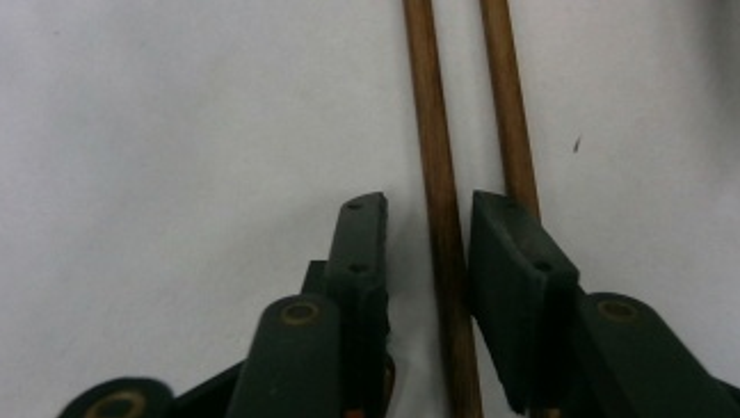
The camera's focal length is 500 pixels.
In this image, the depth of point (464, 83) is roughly 10.9 cm.
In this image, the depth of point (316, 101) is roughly 11.0 cm.
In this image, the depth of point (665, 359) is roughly 5.9 cm.
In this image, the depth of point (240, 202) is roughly 11.1 cm.
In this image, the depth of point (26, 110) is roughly 11.2 cm.
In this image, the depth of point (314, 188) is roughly 11.1 cm.
